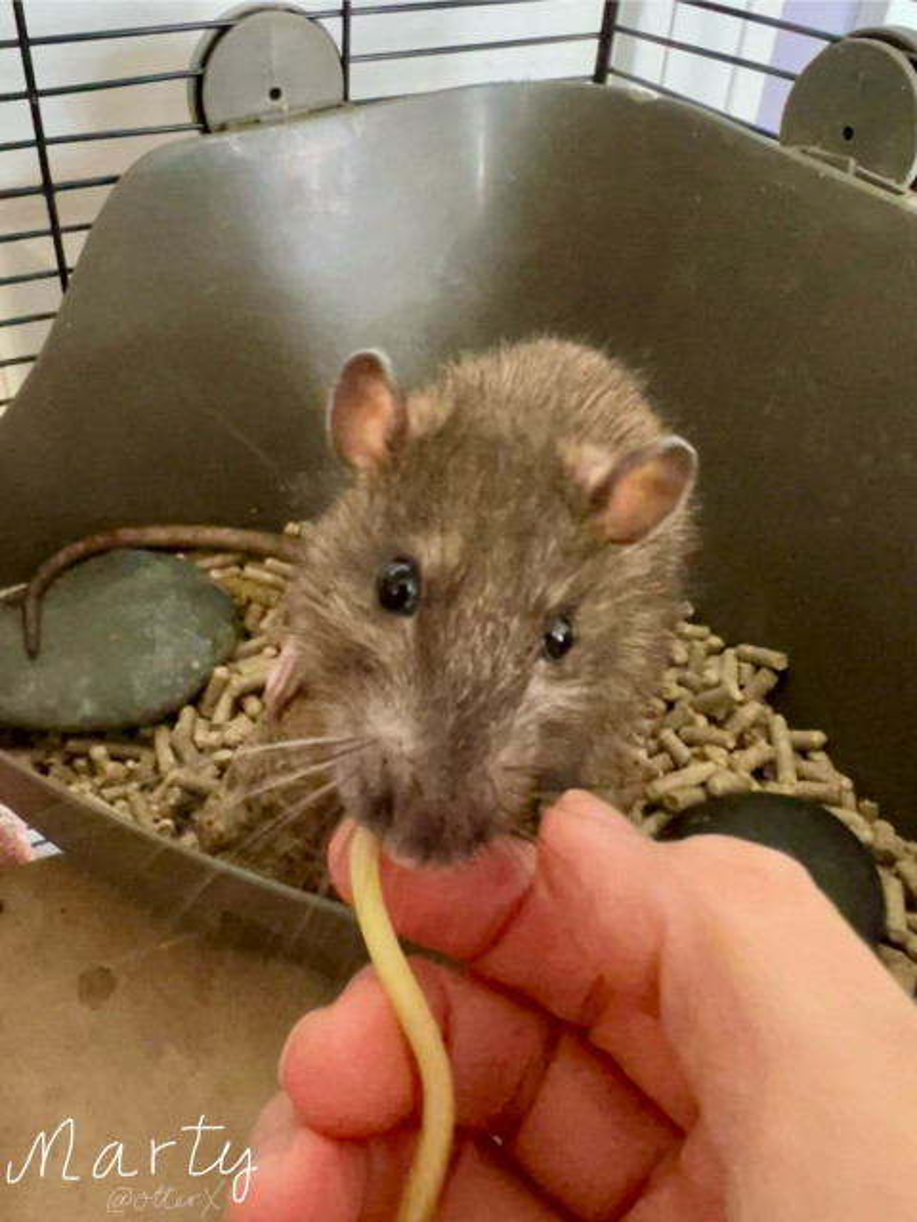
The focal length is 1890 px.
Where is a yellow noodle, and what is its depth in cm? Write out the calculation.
Location: (411, 1030)
Endpoints: (362, 827), (430, 1217)
Span in pixels = sqrt((430 - 362)^2 + (1217 - 827)^2) = 396 px
Physical span: about 4.2 cm
Distance = focal length * physical span / span in pixels = 1890 * 4.2 / 396 = 20.0 cm
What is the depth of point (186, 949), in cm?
26.0
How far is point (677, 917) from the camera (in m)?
0.194
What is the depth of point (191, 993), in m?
0.256
